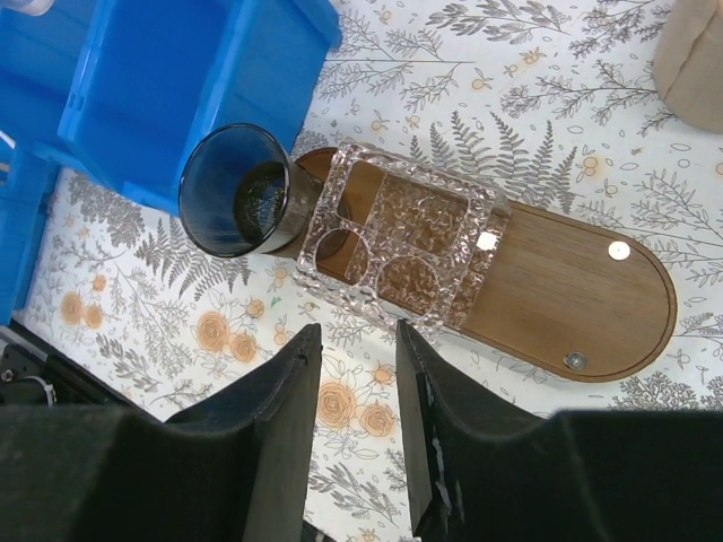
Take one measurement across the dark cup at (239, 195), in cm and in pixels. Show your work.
Actual size: about 8.5 cm
Opposite edges: (193, 151), (290, 244)
Apparent size = sqrt((290 - 193)^2 + (244 - 151)^2) = 134 px
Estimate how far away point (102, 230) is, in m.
0.510
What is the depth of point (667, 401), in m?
0.291
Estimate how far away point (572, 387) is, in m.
0.313
